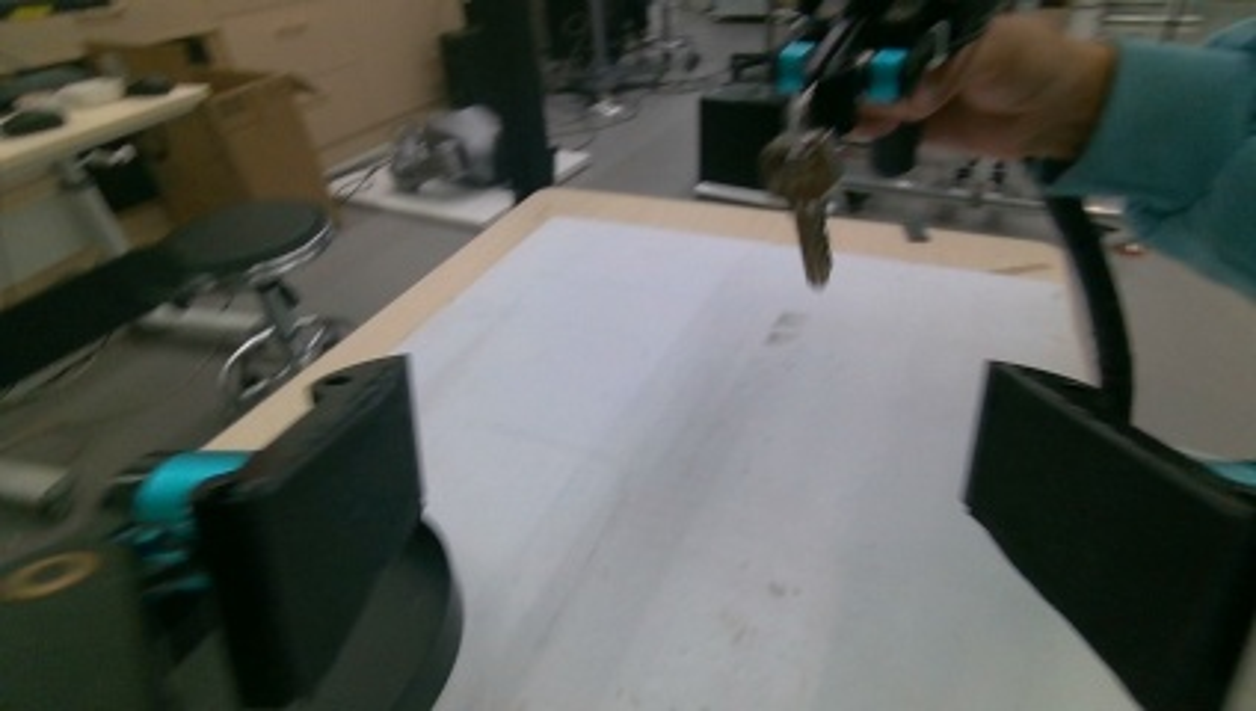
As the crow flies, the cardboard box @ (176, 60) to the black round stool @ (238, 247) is 103 cm.
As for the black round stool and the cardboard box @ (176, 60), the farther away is the cardboard box.
